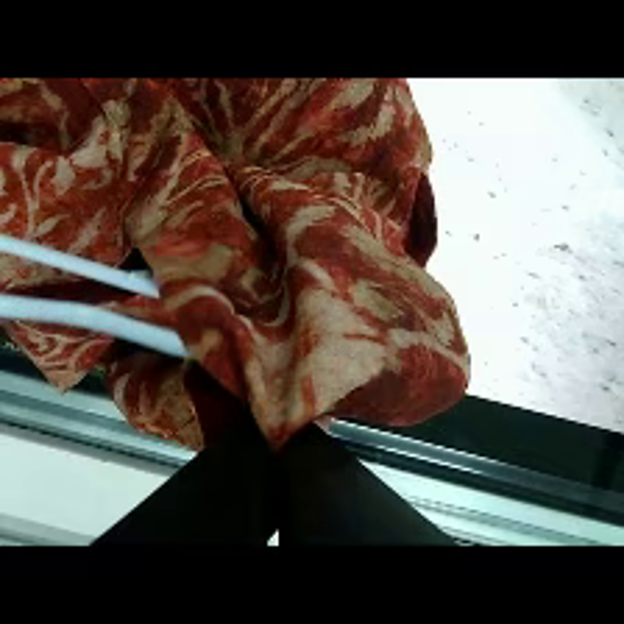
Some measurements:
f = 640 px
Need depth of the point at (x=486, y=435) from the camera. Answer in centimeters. ~44.8 centimeters
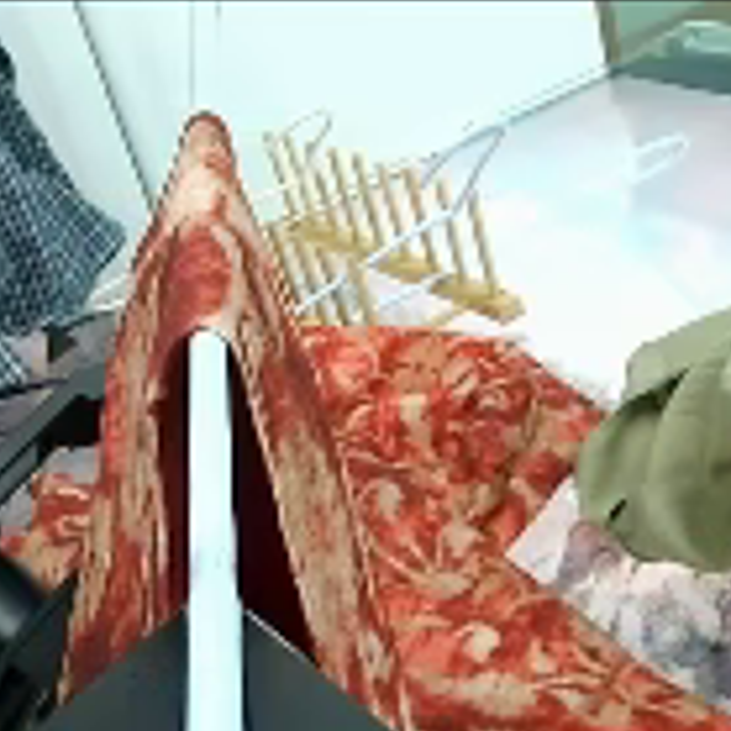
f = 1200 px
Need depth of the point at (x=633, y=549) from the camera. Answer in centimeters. ~67.2 centimeters
